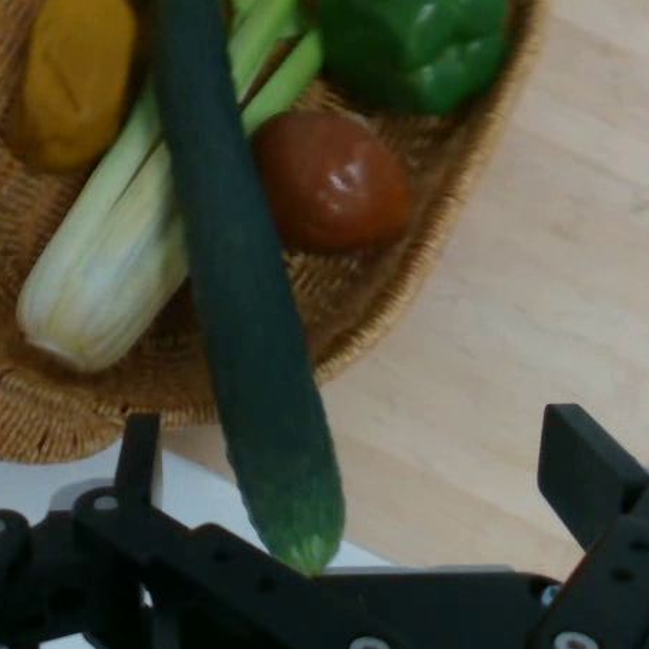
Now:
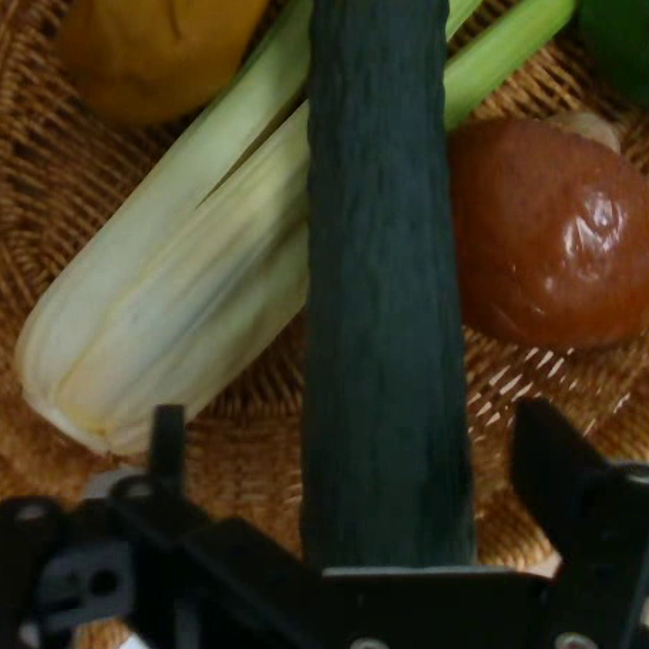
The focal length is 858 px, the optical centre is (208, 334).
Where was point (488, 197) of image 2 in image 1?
[280, 157]
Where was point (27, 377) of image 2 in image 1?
[26, 325]
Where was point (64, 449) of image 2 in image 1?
[58, 373]
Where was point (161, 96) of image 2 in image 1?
[76, 145]
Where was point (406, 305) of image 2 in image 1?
[233, 211]
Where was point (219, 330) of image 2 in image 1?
[141, 274]
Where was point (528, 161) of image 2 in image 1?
[295, 131]
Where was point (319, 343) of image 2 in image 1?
[192, 248]
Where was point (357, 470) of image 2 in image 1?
[223, 300]
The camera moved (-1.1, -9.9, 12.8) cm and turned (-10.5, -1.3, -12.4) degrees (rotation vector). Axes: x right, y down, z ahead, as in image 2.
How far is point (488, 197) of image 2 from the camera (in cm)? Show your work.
In image 1: (280, 157)
Lens distortion: small
Without the rotation = (280, 157) rotated by (10.5, 1.3, 12.4) degrees = (360, 9)
Parallax in y = 9 − 197 = -188 px
Pixels from centre = 9 − 334 = -325 px
Depth = (focal length × move down − pixels from centre × move ahead) ÷ parallax = (858 × (-9.9) − (-325) × 12.8) ÷ (-188) = (-8494.2 − (-4160)) ÷ (-188) = -4334.2 ÷ (-188) = 23.1 cm
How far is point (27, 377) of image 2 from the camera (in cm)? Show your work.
In image 1: (26, 325)
Lens distortion: small
Without the rotation = (26, 325) rotated by (10.5, 1.3, 12.4) degrees = (66, 129)
Parallax in y = 129 − 377 = -248 px
Pixels from centre = 129 − 334 = -205 px
Depth = (focal length × move down − pixels from centre × move ahead) ÷ parallax = (858 × (-9.9) − (-205) × 12.8) ÷ (-248) = (-8494.2 − (-2624)) ÷ (-248) = -5870.2 ÷ (-248) = 23.7 cm
